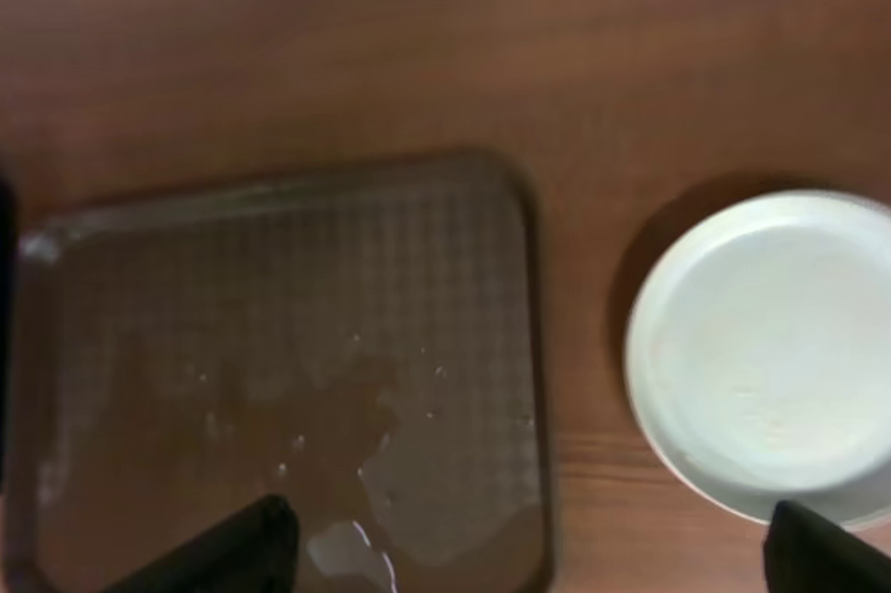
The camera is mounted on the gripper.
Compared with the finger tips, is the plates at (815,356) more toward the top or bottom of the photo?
The plates at (815,356) is nearer the top of the photo than the finger tips.
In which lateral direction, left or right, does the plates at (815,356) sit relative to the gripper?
Easy: right.
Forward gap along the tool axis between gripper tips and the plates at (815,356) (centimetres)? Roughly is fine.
Something like 23 cm.
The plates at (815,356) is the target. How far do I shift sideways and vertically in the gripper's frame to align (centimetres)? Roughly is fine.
Shift 17 cm right and 9 cm down.
